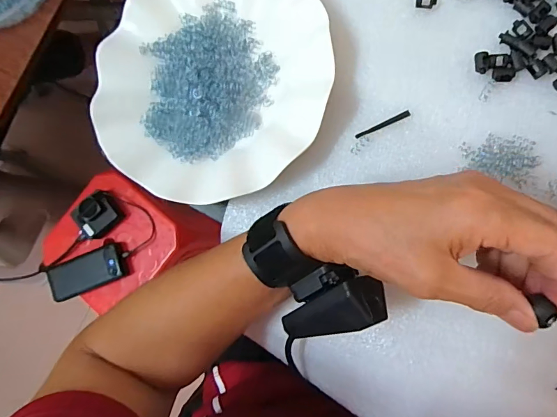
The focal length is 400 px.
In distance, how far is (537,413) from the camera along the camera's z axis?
255 millimetres

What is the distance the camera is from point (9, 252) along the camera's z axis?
3.809 ft

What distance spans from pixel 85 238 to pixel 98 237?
2.5cm

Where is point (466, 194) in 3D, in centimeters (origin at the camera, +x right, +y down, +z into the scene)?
(9.2, -0.7, 18.9)

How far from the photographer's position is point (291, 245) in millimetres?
235

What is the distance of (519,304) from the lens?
0.658 ft

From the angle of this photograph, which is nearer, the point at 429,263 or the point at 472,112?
the point at 429,263

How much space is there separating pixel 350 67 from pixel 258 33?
8.0 centimetres

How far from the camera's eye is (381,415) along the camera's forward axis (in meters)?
0.306

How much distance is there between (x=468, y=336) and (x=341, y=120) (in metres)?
0.175

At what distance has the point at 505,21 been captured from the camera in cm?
27.2

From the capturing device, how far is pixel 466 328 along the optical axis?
0.266m

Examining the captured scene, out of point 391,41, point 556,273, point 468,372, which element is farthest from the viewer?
point 391,41

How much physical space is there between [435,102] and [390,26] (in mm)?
68

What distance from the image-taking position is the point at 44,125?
1.214 metres

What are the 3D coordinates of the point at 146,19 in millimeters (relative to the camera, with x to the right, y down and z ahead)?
(-103, -150, 327)

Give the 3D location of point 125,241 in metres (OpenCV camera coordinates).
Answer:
(-0.309, 0.067, 0.861)

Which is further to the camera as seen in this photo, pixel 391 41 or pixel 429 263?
pixel 391 41

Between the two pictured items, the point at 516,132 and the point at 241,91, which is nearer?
the point at 516,132

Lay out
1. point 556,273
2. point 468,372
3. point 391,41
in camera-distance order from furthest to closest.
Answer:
point 391,41
point 468,372
point 556,273

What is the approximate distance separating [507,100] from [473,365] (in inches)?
7.30

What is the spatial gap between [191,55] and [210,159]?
0.262 feet

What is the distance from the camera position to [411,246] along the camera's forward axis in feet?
0.646
